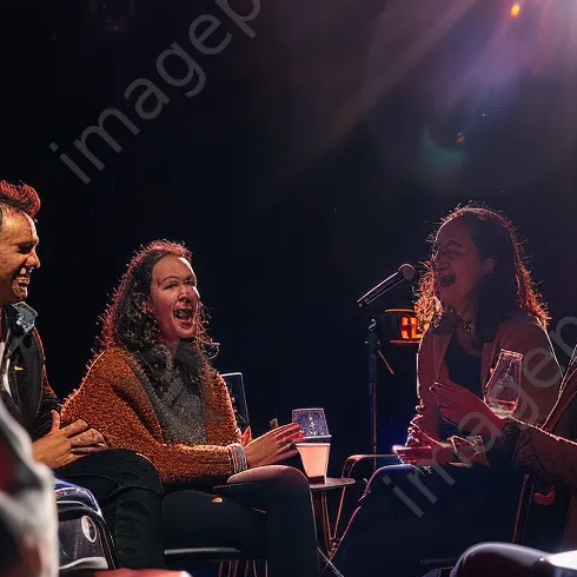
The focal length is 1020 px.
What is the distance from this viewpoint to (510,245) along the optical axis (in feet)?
12.3

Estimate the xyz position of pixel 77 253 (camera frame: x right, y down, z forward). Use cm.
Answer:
(-131, -21, 635)

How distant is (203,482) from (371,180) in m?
4.24

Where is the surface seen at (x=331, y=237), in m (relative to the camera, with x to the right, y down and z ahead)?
(0.32, -0.37, 7.47)

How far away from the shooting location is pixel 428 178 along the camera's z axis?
766 centimetres

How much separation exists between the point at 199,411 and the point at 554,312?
413 centimetres

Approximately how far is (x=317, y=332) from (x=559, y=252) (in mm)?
1926

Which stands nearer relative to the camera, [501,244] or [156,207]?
[501,244]

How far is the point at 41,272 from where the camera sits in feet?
20.4

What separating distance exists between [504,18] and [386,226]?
1.74 metres

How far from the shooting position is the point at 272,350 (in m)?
7.21

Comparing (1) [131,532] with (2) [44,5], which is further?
(2) [44,5]

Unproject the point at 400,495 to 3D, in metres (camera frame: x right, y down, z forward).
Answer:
(0.38, 0.69, 3.41)

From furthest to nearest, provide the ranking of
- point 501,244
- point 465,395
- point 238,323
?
1. point 238,323
2. point 501,244
3. point 465,395

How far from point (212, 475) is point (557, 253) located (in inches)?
182

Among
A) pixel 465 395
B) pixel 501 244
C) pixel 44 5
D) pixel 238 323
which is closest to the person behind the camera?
pixel 465 395

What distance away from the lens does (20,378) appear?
345cm

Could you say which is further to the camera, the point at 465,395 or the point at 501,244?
the point at 501,244

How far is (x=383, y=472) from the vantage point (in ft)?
11.5

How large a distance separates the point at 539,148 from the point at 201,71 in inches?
104

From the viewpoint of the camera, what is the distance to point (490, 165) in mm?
7737

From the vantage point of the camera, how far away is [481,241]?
3734 mm

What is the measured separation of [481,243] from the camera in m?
3.73
